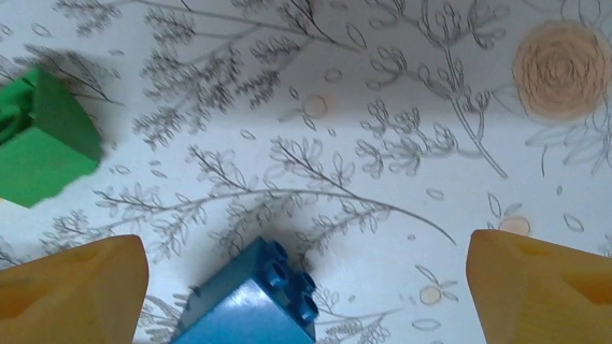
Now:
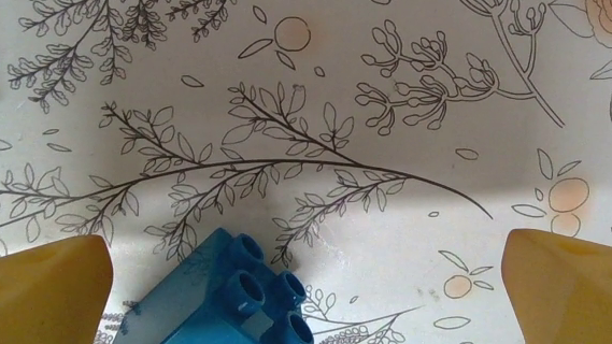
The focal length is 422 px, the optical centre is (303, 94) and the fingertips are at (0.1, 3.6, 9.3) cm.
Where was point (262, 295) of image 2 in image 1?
[286, 277]
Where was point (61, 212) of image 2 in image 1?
[155, 217]
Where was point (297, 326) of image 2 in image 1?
[308, 302]
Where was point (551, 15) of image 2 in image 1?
[493, 99]
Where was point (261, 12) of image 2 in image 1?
[295, 92]
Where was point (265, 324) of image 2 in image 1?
[287, 298]
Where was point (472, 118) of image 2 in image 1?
[438, 169]
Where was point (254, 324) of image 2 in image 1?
[280, 297]
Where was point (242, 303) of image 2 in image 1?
[274, 280]
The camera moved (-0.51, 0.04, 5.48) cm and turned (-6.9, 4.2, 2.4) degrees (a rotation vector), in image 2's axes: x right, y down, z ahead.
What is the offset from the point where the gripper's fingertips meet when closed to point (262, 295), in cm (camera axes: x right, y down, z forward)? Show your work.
Match in image 1: (286, 277)
Lens distortion: small
Without the rotation = (286, 277) rotated by (6.9, -4.2, -2.4) degrees = (263, 221)
Disparity in y = 221 − 295 = -74 px
Pixels from centre = 221 − 94 = 127 px
Depth = (focal length × move down − pixels from centre × move ahead) / disparity = (422 × 0.04 − 127 × 5.48) / (-74) = (16.88 − 695.96) / (-74) = -679.08 / (-74) = 9.2 cm
Right of the camera = (x − centre x) × depth / focal length = (262 − 303) × 9.2 / 422 = -0.9 cm
Down from the camera = (y − centre y) × depth / focal length = (295 − 94) × 9.2 / 422 = 4.4 cm
Offset = (right, down, depth) − fingertips = (-0.9, 4.4, 9.2) − (0.1, 3.6, 9.3) = (-1.0, 0.8, -0.1) cm
If I closed now, would that point be between the fingertips? yes
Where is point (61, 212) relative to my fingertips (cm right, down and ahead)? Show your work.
Match in image 1: (155, 217)
Lens distortion: small
Without the rotation = (155, 217) rotated by (6.9, -4.2, -2.4) degrees = (128, 173)
Disparity in x = 128 − 61 = 67 px
Pixels from centre = 128 − 303 = -175 px
Depth = (focal length × move right − pixels from centre × move ahead) / disparity = (422 × (-0.51) − (-175) × 5.48) / 67 = (-215.22 − (-959)) / 67 = 743.78 / 67 = 11.1 cm
Right of the camera = (x − centre x) × depth / focal length = (61 − 303) × 11.1 / 422 = -6.4 cm
Down from the camera = (y − centre y) × depth / focal length = (212 − 94) × 11.1 / 422 = 3.1 cm
Offset = (right, down, depth) − fingertips = (-6.4, 3.1, 11.1) − (0.1, 3.6, 9.3) = (-6.5, -0.5, 1.8) cm
If I closed now, would that point be between the fingertips? no
